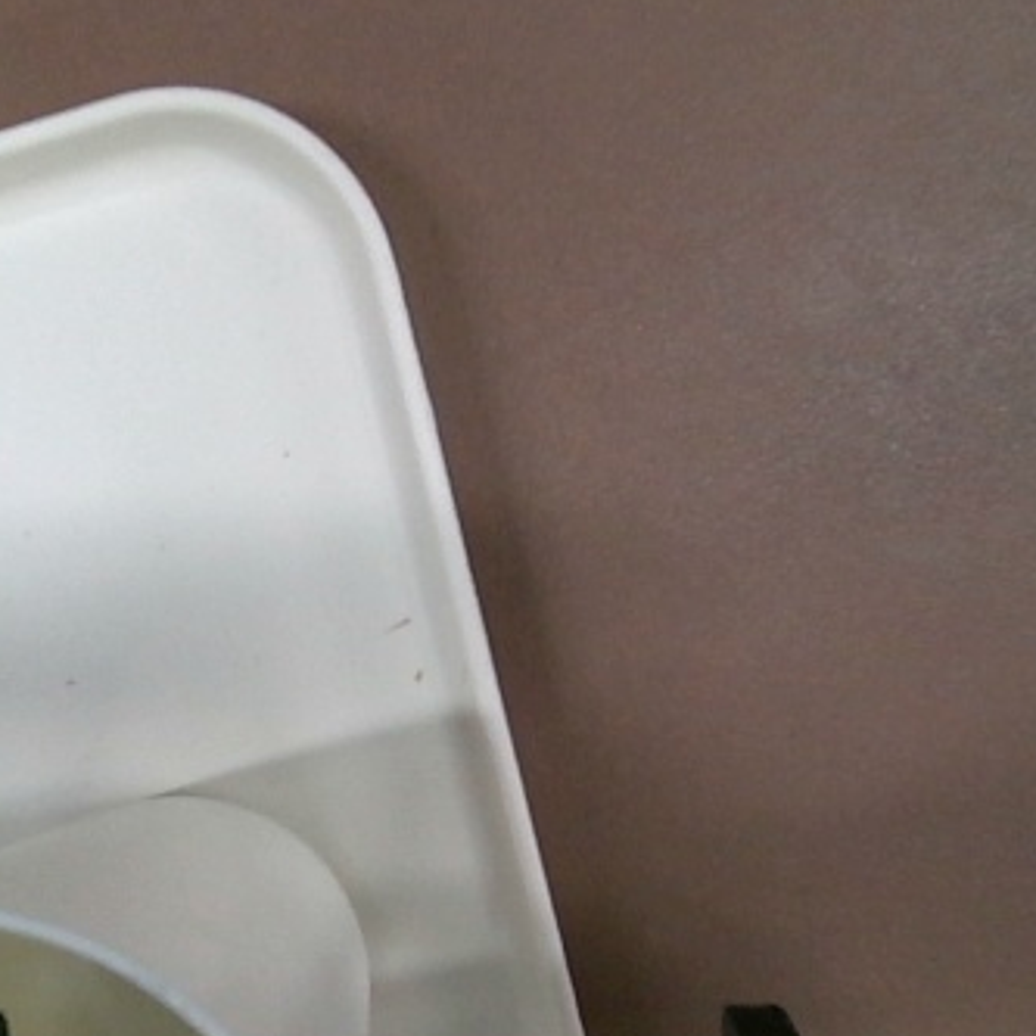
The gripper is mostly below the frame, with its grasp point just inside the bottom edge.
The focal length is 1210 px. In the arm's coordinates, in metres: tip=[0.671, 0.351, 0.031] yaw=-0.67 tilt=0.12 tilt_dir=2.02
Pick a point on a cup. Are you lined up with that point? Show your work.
Cup: pixel (166, 944)
Where the gripper would land: (367, 1028)
Error right in the image: about -0.015 m
Error up in the image: about 0.025 m
Image right, in the arm's axes = (cos(yaw), sin(yaw)) = (cos(-0.67), sin(-0.67)) = (0.784, -0.621)
Image up, in the arm's axes = (-sin(yaw), cos(yaw)) = (0.621, 0.784)
Move = error right * image right + error up * image up = -0.015 * (0.784, -0.621) + 0.025 * (0.621, 0.784) = (0.004, 0.029) m
Goal = tip + move = (0.671, 0.351) + (0.004, 0.029) = (0.675, 0.380) m
Length of the move = sqrt(0.004^2 + 0.029^2) = 0.029 m
Lined up (within 0.02 m)? 0.029 >= 0.02, so no
